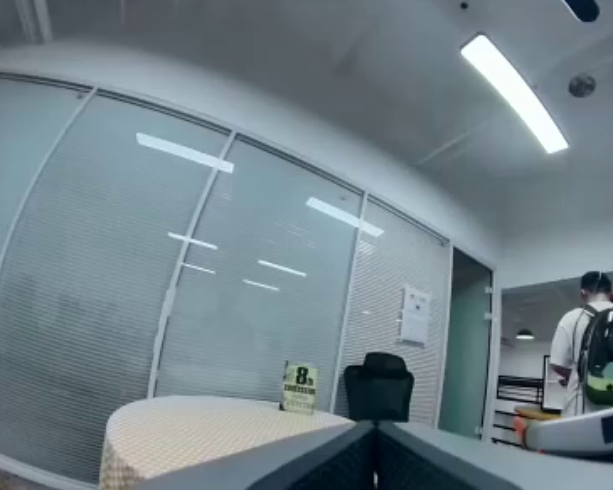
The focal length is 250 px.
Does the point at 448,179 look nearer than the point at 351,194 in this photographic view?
No

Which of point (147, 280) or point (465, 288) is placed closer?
point (147, 280)

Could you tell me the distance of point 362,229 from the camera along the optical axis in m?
1.957

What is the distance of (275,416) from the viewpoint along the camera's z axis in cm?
97.0

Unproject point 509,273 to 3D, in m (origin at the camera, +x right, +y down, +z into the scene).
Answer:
(2.444, 0.250, 2.482)

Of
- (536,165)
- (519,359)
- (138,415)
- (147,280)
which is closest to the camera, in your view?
(138,415)

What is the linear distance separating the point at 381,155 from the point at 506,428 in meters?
3.241

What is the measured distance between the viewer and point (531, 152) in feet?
6.749

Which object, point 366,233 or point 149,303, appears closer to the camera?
point 149,303

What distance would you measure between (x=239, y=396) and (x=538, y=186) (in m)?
3.707

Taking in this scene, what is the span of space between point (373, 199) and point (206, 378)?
1754mm

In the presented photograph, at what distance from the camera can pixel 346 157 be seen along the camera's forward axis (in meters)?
2.100

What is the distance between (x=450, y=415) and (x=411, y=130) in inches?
128.03

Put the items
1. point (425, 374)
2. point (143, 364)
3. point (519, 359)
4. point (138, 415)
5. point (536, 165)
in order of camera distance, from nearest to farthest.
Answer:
point (138, 415)
point (143, 364)
point (425, 374)
point (536, 165)
point (519, 359)

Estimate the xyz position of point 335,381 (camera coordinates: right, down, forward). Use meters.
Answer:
(0.168, 0.890, 1.506)

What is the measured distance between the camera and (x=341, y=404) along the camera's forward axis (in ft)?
4.815

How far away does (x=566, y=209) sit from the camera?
2.048 metres

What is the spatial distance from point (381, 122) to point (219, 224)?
71.66 inches

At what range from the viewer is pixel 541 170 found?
2167mm

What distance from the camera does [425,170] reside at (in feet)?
8.120

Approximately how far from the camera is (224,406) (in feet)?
3.331

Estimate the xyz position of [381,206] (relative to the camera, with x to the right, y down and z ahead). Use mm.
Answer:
(616, -341, 2107)

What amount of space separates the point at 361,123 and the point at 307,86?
22.38 inches
